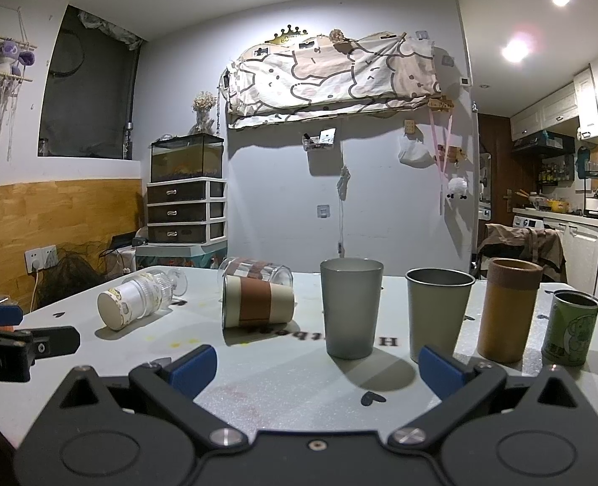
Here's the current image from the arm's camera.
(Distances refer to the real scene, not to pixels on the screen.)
The spot at pixel (354, 122) and the spot at pixel (342, 86) sit about 167 mm from each other.
Checking the spot at pixel (545, 357) against the spot at pixel (542, 196), the one with less depth is the spot at pixel (545, 357).
The spot at pixel (161, 314) lies at roughly 499 mm from the camera.
Looking at the spot at pixel (461, 419) and the spot at pixel (269, 224), the one further back is the spot at pixel (269, 224).
